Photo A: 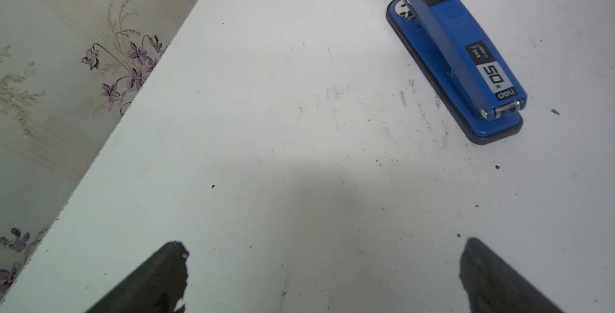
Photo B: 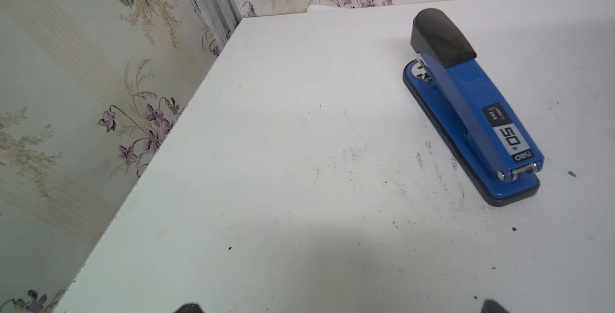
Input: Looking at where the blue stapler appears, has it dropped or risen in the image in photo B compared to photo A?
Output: dropped
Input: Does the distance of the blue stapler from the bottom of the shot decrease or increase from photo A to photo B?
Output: decrease
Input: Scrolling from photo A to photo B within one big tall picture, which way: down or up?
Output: up
